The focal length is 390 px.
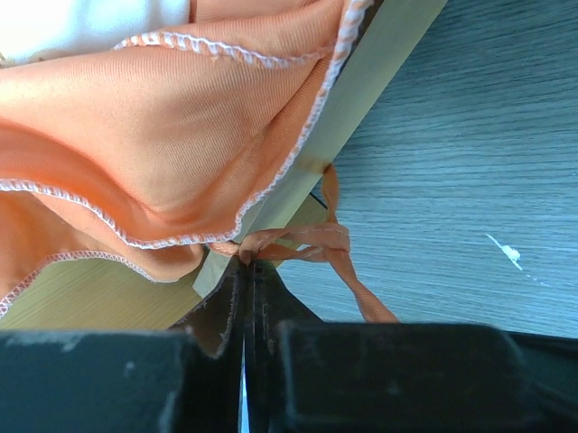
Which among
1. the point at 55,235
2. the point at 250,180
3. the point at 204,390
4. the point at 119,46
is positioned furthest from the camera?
the point at 55,235

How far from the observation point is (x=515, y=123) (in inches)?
6.53

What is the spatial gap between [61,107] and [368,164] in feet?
0.549

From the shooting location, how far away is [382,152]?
206 millimetres

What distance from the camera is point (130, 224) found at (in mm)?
93

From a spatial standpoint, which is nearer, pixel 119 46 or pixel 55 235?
pixel 119 46

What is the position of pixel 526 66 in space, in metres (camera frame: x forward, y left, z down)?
(0.153, -0.090, -0.057)

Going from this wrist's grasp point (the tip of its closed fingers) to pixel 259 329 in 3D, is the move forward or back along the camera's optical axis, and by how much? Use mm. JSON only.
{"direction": "back", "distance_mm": 68}

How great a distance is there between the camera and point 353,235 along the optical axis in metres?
0.247

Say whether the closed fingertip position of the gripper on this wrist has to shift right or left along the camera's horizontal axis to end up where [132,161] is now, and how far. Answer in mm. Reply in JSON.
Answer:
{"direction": "left", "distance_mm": 18}

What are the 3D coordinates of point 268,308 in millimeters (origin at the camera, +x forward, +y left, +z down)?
(93, 5, 22)

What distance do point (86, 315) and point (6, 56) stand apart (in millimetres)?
113

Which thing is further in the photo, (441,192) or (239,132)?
(441,192)

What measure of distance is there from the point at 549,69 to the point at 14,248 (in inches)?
7.69

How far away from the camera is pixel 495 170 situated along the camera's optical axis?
0.590 ft

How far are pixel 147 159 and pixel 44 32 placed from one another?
0.097 feet

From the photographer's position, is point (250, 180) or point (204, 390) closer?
point (204, 390)

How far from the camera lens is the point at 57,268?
0.159 m

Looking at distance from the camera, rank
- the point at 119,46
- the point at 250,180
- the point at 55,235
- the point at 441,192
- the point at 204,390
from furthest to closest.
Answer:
the point at 441,192
the point at 55,235
the point at 250,180
the point at 119,46
the point at 204,390

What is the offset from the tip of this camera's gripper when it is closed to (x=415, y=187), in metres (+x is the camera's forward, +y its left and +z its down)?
(0.057, -0.079, -0.034)

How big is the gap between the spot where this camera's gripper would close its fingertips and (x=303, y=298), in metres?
0.170

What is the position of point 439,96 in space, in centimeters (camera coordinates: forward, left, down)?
(17.6, -6.6, -5.3)

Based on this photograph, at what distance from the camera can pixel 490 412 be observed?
31 millimetres

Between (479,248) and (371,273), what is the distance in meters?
0.070

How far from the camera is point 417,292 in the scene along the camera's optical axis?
0.795ft

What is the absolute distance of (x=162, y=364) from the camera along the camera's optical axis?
32mm
